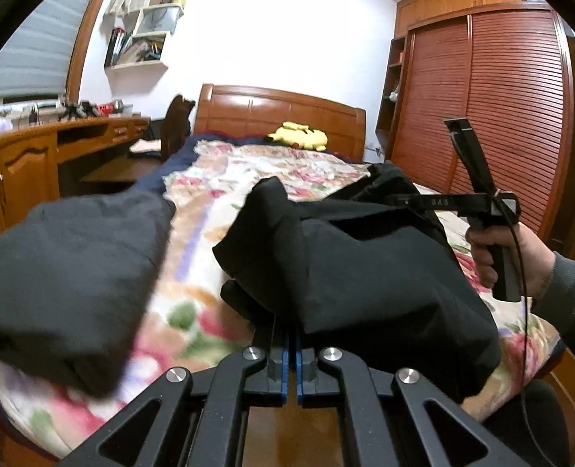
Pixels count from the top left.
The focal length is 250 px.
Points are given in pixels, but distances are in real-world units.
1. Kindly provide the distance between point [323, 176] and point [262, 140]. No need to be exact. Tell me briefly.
Approximately 66 centimetres.
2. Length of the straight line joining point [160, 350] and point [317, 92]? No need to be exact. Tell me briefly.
roughly 214 centimetres
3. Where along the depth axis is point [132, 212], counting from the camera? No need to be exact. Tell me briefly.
The camera is 31 centimetres from point [132, 212].
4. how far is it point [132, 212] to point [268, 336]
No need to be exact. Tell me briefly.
Somewhere around 32 centimetres.
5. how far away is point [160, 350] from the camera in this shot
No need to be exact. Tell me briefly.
It's 19 centimetres away.
